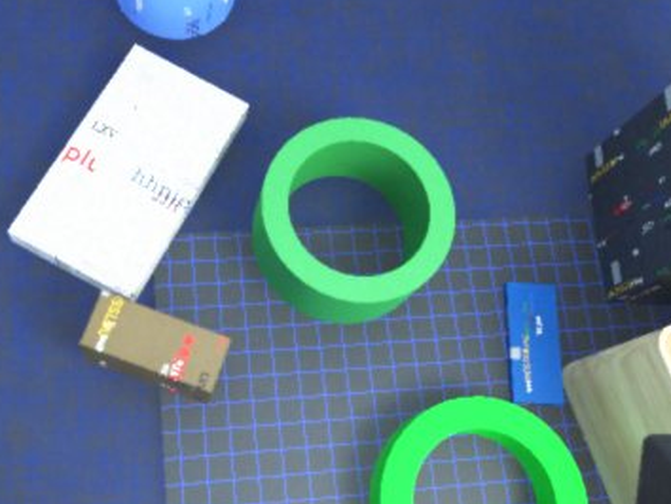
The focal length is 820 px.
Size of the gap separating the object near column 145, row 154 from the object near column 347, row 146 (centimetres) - 3.2cm
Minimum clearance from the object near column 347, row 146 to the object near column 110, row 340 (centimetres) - 4.5cm
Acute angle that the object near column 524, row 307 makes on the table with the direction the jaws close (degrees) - 87 degrees
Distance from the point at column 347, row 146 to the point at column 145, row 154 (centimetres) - 11.2cm
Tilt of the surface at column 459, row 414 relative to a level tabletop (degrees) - 0 degrees
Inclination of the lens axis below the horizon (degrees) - 68 degrees
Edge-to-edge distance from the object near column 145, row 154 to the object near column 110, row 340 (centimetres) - 0.8cm
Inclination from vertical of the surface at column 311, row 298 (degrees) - 1 degree
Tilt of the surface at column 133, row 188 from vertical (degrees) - 90 degrees
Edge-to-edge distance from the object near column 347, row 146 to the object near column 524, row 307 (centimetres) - 4.7cm
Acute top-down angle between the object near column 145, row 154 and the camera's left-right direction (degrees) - 64 degrees
